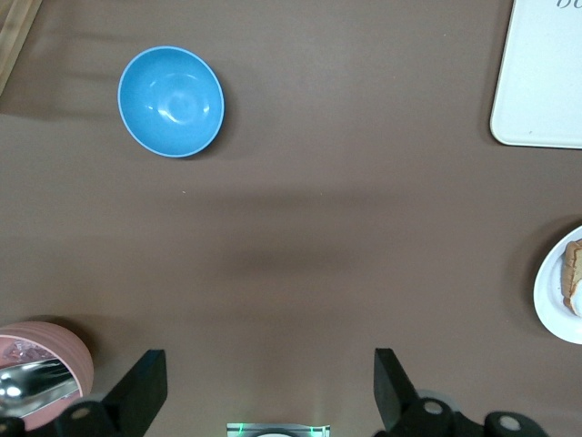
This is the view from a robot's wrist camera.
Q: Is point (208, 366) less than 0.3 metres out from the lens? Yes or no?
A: No
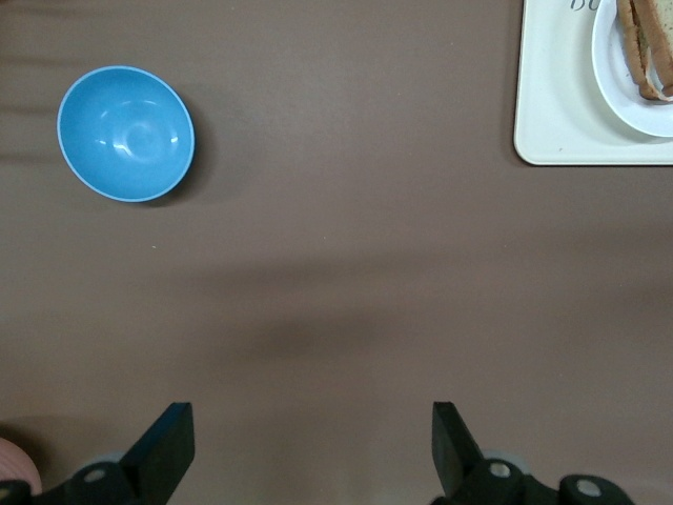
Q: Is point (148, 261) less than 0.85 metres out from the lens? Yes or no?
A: Yes
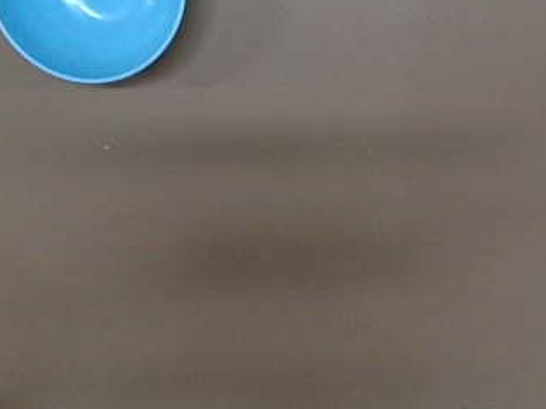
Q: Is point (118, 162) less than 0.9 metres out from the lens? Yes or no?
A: Yes
